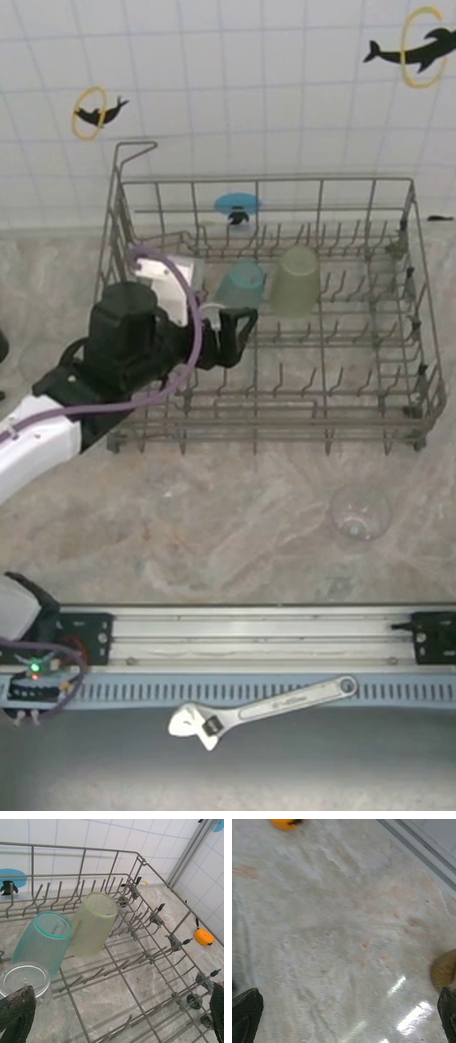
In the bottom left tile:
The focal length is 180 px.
Q1. Is the teal tumbler @ [42, 941] at a distance of less than 0.4 metres from the tips of the gripper fingers?
A1. Yes.

